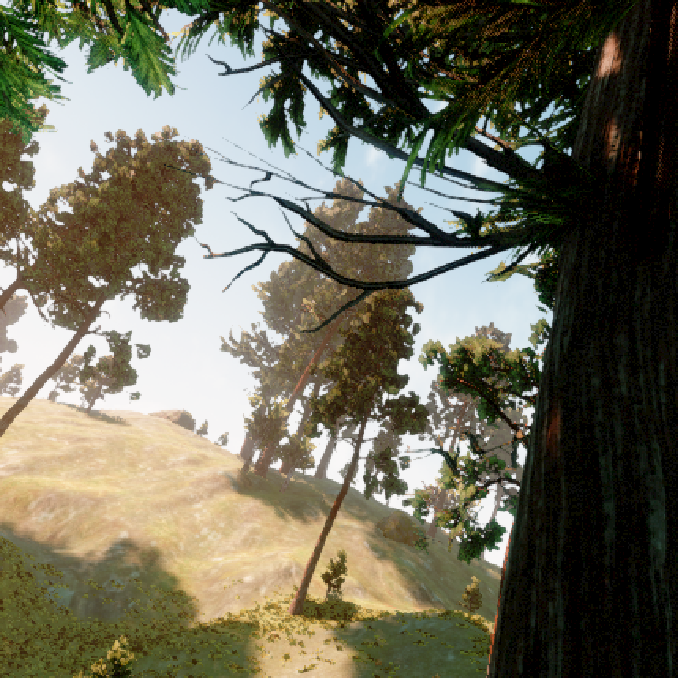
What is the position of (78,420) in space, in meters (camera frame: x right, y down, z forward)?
(-33.01, 10.55, 64.31)

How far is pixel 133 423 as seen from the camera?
75024 mm

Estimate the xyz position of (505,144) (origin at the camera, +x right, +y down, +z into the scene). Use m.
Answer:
(1.47, -1.70, 4.51)

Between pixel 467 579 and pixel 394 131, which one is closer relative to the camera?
pixel 394 131

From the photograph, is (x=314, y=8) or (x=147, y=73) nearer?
(x=147, y=73)

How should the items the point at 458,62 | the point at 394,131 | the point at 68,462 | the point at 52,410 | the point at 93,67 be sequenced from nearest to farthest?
the point at 93,67
the point at 394,131
the point at 458,62
the point at 68,462
the point at 52,410

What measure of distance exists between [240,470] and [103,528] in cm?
2008

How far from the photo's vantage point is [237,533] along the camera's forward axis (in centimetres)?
4438

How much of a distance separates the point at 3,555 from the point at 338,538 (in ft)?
95.4

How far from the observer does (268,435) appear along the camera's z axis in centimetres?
5963

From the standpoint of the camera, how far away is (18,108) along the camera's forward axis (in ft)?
6.50

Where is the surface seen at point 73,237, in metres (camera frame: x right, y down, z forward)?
(-23.72, -8.91, 46.30)

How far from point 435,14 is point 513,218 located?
9.43 metres

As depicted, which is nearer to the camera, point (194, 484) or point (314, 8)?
point (314, 8)

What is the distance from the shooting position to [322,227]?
6.51 metres

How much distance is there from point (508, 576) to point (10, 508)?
150 ft

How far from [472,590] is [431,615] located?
1366 centimetres

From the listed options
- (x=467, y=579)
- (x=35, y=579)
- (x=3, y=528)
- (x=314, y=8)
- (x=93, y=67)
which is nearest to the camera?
(x=93, y=67)

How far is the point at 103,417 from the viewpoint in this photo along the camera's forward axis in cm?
7286

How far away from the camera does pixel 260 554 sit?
41098mm

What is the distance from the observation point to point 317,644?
88.3 feet

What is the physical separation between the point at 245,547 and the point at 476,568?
32.1m

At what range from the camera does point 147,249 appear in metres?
40.8
